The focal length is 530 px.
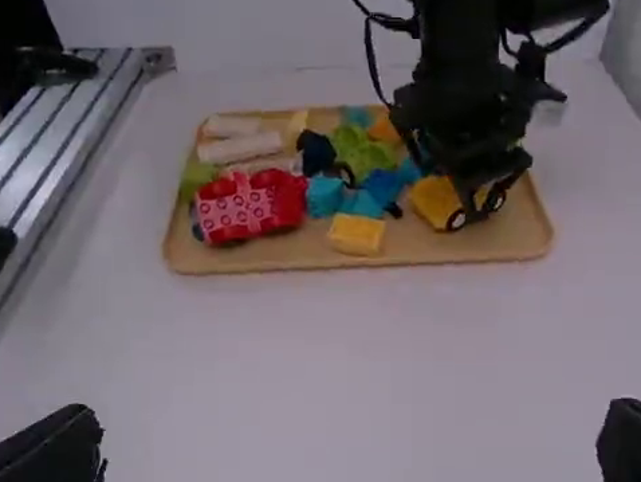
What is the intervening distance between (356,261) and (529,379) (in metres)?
0.18

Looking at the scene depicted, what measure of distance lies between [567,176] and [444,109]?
249mm

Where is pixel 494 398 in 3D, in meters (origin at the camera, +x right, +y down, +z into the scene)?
(0.132, 0.119, 0.393)

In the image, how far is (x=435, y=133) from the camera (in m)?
0.41

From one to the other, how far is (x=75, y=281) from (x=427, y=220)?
0.34 m

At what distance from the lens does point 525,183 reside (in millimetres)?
558

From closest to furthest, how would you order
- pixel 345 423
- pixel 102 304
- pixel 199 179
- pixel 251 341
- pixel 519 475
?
pixel 519 475 → pixel 345 423 → pixel 251 341 → pixel 102 304 → pixel 199 179

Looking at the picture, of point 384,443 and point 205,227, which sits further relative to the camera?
point 205,227

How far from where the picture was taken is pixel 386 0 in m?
0.71

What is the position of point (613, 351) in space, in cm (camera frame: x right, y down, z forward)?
(23.8, 8.9, 41.2)

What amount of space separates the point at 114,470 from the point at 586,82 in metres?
0.72

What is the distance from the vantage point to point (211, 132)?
25.72 inches

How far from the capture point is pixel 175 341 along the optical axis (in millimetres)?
451

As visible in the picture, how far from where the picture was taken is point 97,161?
64.0cm

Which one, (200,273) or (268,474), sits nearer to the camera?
(268,474)

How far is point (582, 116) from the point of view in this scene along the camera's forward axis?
25.58 inches

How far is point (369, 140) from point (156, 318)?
304 mm

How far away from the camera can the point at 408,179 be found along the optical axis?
0.56m

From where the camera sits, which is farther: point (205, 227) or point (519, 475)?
point (205, 227)

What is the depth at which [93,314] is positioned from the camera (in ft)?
1.57

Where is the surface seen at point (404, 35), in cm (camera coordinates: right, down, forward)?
(12.0, -29.3, 74.2)

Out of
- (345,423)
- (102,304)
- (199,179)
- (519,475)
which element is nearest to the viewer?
(519,475)

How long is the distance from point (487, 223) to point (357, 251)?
0.453 ft
